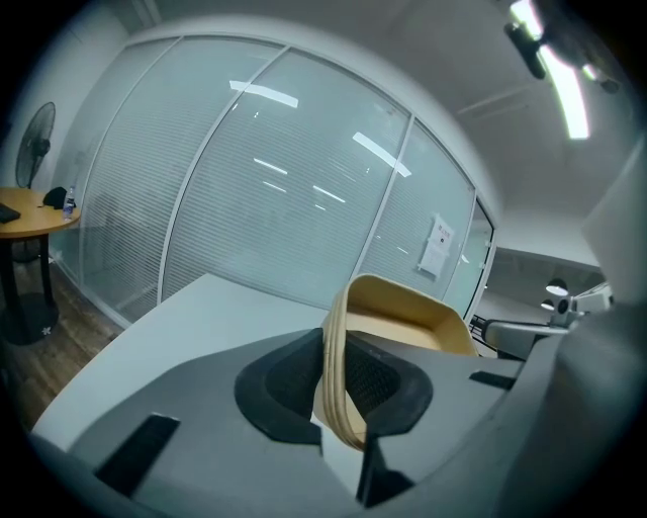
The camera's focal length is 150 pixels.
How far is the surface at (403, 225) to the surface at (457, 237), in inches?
29.2 inches
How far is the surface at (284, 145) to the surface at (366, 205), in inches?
23.1 inches
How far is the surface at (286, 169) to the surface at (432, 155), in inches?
46.4 inches
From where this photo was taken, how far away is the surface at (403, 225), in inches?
39.2 inches
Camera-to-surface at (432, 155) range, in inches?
38.2 inches
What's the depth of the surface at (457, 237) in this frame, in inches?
47.0 inches
